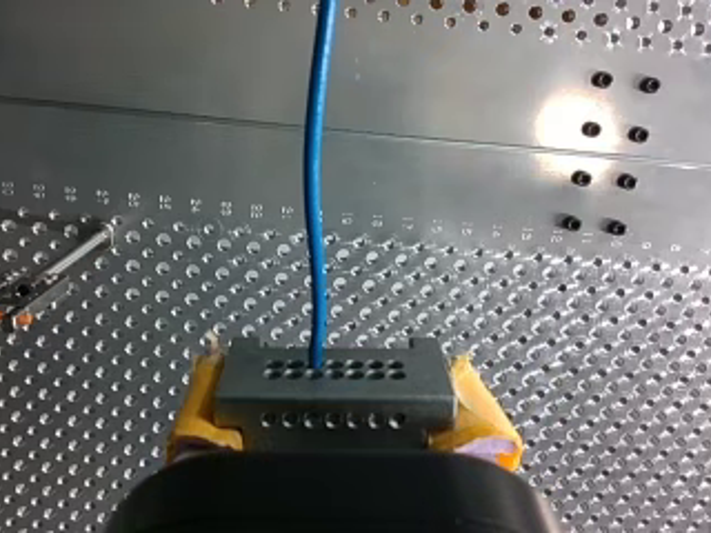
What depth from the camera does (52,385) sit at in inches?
18.20

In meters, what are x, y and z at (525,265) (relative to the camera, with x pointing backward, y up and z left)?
(-0.457, 0.001, -0.114)

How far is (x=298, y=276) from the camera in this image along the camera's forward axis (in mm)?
450

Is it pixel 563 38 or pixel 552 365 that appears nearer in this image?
pixel 563 38

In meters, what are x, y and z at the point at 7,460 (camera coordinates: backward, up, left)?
(-0.477, -0.142, 0.254)

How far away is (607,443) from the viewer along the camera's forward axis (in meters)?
0.498

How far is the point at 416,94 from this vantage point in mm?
421

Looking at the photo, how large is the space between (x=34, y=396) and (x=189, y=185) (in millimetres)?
191

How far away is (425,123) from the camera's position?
426 millimetres

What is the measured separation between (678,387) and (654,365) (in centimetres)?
2.7

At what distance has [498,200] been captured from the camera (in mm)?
443

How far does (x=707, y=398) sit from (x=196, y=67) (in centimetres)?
41.9

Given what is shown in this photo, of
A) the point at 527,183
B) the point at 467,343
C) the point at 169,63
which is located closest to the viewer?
the point at 169,63

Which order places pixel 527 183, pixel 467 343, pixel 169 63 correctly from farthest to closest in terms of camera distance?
pixel 467 343 > pixel 527 183 > pixel 169 63

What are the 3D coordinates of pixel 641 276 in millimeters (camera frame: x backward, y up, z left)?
(-463, -7, -193)

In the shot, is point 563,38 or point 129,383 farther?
point 129,383

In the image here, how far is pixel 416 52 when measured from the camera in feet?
1.359

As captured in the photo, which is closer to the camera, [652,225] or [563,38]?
[563,38]

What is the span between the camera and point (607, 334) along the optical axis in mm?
474

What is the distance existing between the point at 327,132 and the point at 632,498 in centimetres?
35.6

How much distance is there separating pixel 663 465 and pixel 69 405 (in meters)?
0.436

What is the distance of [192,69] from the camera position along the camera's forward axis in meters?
0.410

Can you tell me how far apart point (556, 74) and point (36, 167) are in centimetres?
33.1
